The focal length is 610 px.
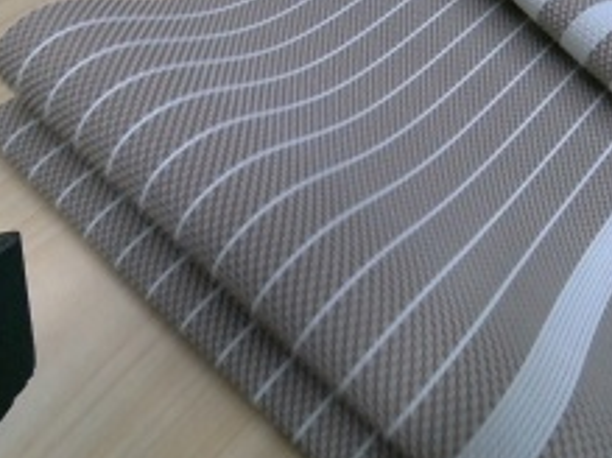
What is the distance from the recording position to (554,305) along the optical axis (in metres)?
0.159

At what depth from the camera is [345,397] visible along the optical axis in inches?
5.17

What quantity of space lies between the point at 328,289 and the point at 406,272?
21 mm

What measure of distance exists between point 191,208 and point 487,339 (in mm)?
74

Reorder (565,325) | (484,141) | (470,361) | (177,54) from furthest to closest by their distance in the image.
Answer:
(484,141)
(177,54)
(565,325)
(470,361)

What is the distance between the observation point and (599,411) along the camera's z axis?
131mm

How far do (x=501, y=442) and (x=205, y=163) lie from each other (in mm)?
89

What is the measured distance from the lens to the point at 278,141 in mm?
165

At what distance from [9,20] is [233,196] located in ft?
0.417

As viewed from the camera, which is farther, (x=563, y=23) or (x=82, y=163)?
(x=563, y=23)

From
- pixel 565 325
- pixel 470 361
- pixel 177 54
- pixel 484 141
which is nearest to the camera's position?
pixel 470 361

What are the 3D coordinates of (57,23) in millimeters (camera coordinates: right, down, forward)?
(-69, -57, 163)

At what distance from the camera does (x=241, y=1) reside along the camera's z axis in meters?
0.220

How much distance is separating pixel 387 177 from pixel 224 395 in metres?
0.074

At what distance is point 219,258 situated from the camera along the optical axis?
0.458 ft

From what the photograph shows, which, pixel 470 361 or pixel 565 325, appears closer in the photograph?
pixel 470 361

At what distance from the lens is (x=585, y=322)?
0.158 meters

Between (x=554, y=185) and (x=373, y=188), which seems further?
(x=554, y=185)

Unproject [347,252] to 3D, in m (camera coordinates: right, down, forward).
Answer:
(0.009, 0.005, 0.142)

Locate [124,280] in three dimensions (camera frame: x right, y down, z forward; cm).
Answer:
(-5.0, 1.4, 16.4)

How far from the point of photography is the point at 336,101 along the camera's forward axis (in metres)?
0.194

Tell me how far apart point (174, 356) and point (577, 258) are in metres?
0.115

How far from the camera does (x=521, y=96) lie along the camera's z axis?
0.212m
